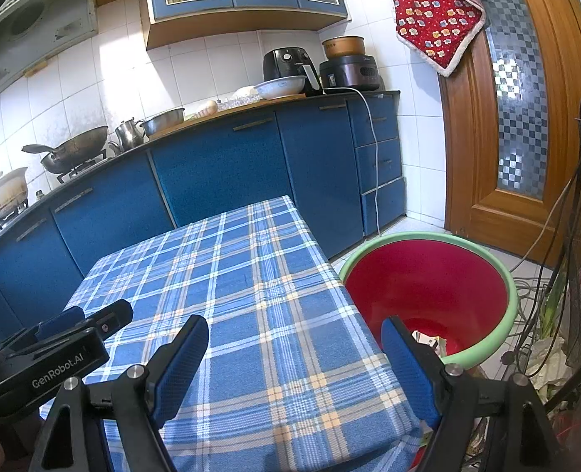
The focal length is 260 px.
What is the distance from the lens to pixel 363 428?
5.42 inches

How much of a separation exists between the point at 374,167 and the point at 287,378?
3.998ft

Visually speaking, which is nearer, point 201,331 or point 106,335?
point 201,331

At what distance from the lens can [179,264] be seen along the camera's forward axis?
427 millimetres

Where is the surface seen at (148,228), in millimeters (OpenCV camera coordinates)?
(-458, -30, 736)

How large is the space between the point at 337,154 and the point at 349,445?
1084 millimetres

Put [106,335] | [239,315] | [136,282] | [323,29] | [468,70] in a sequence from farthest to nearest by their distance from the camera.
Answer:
[323,29], [468,70], [136,282], [239,315], [106,335]

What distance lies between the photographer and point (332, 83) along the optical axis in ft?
3.704

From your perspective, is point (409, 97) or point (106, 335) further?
point (409, 97)

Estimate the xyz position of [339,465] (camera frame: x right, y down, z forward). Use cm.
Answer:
(3.4, 16.3, 12.5)

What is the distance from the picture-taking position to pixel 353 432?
0.451 ft

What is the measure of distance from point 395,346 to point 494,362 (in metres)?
0.847

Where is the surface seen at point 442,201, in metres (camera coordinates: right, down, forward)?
(0.851, -0.202, 1.249)

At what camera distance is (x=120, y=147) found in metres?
0.932

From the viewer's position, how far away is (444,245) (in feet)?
1.153

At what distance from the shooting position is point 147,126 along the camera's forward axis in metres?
0.863

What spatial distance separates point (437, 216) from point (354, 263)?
1.233 metres

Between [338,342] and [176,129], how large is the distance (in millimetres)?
747

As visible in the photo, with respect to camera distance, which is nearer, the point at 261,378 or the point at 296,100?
the point at 261,378

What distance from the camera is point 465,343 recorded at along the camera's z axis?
0.359m

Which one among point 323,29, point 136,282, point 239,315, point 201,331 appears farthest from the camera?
point 323,29

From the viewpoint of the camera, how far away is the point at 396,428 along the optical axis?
13.0 cm

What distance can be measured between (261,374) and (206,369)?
0.199 ft
